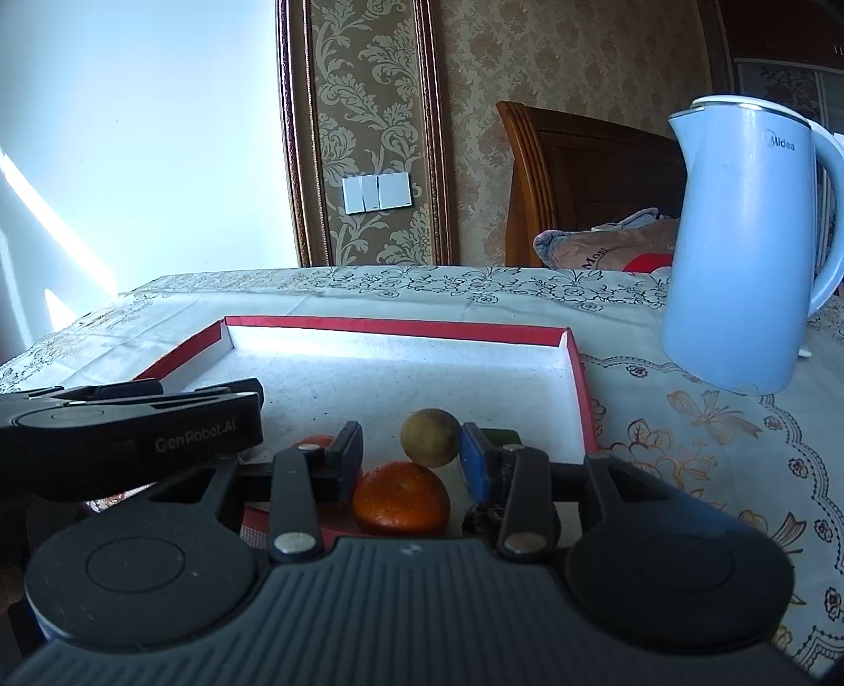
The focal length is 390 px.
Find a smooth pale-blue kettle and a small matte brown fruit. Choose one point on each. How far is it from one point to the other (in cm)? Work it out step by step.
Smooth pale-blue kettle: pixel (745, 289), depth ≈ 21.6 cm
Small matte brown fruit: pixel (429, 432), depth ≈ 13.6 cm
Offset across the image ≈ 25.8 cm
Depth offset = 21.6 − 13.6 = 8.0 cm
Distance = √(offset across the image² + depth offset²) = √(25.8² + 8.0²) = 27.0 cm
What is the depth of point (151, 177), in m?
0.737
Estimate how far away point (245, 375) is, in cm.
32.0
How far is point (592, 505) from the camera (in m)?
0.068
